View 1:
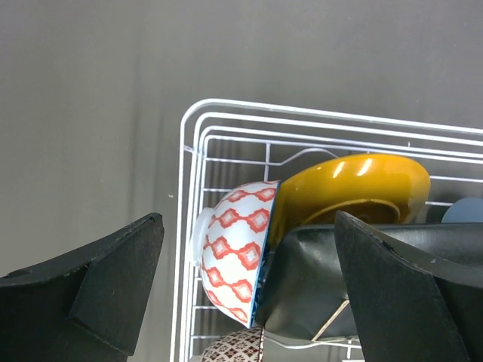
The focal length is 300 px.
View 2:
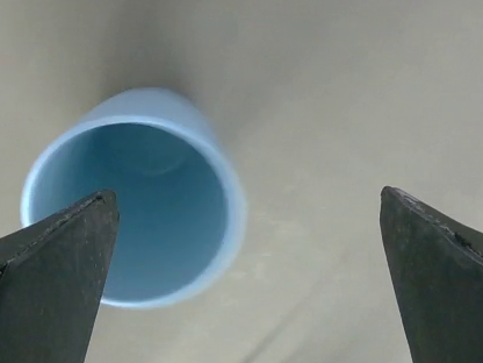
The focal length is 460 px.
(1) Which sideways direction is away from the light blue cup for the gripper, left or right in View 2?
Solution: right
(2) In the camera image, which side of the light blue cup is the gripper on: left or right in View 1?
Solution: left
